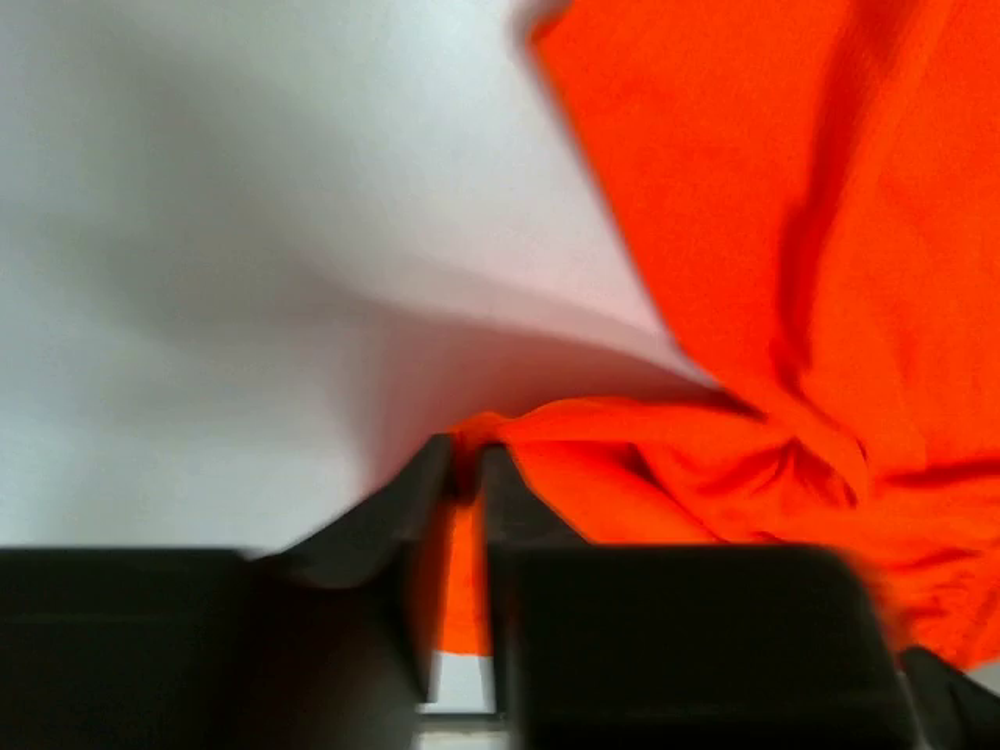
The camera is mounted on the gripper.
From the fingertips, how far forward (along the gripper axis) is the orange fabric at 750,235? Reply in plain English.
6.2 centimetres from the fingertips.

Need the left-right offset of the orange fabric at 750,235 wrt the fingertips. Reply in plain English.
8.0 centimetres right, roughly.

